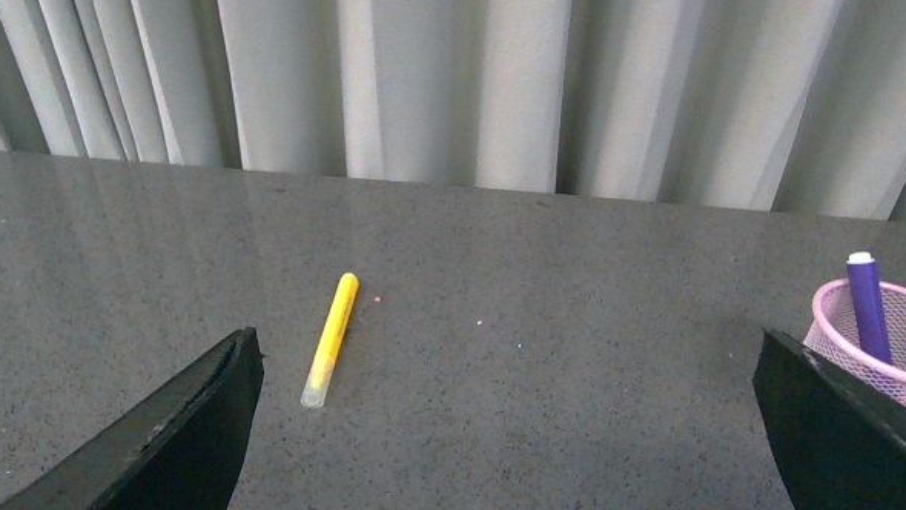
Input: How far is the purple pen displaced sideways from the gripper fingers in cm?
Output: right by 24.7 centimetres
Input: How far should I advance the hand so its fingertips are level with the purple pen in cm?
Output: approx. 23.3 centimetres
